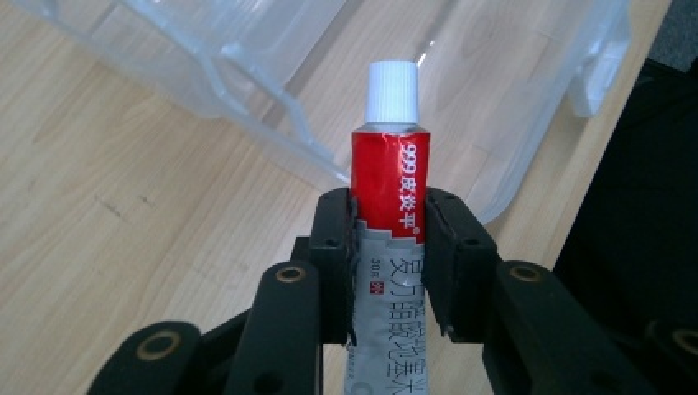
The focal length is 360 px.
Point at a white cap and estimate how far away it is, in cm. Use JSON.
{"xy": [392, 92], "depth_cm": 10.0}
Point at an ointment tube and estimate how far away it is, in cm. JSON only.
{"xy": [387, 176], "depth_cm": 9.5}
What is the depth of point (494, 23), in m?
0.309
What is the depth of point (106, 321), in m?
0.263
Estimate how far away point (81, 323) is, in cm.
26.3
